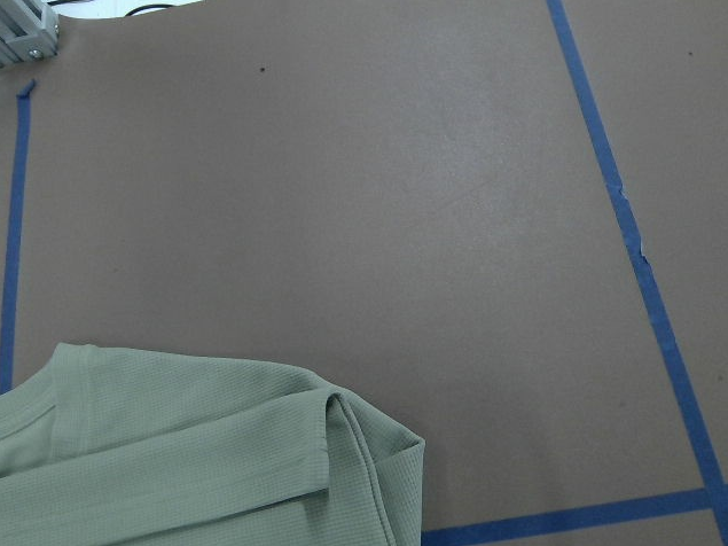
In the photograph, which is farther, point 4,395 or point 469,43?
point 469,43

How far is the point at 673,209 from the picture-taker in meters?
0.320

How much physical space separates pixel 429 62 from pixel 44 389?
0.331 metres

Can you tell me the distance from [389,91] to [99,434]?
11.33 inches

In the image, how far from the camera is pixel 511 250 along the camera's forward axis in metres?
0.323

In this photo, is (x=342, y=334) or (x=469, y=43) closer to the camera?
(x=342, y=334)

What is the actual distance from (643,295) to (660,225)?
0.152 feet

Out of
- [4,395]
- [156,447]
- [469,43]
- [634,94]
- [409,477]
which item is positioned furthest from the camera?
[469,43]

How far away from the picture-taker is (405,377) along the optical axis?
1.004ft

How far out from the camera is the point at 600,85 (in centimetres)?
35.2

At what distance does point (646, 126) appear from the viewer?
33.9 centimetres

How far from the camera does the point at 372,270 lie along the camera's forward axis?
12.94 inches

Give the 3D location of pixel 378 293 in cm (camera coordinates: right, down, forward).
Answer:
(0.9, 1.2, 32.4)

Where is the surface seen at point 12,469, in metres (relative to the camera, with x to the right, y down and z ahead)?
(-0.207, 0.116, 0.311)

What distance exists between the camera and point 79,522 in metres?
0.297

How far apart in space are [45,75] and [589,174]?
15.99 inches

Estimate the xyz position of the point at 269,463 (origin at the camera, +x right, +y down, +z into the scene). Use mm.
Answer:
(-52, 106, 296)

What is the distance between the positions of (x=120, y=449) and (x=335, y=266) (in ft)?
0.537

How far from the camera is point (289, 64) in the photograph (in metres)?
0.387

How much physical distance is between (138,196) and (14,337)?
120 mm

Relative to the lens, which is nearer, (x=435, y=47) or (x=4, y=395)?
(x=4, y=395)

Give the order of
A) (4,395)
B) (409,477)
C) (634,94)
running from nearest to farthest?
(409,477) → (4,395) → (634,94)

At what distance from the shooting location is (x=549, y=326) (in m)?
0.306
